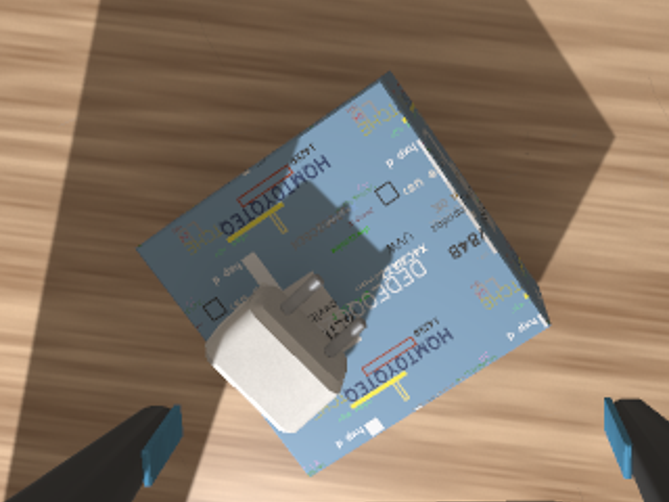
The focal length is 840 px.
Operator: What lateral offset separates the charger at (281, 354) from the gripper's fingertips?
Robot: 3.8 cm left, approximately.
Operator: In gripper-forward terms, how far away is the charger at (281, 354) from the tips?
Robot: Looks like 9.3 cm.
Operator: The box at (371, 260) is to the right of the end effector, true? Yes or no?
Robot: no
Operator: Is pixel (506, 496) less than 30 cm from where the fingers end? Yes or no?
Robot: yes
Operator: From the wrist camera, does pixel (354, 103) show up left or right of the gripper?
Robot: Left, judging by the image.
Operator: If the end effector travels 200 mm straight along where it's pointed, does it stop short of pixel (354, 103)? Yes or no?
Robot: no
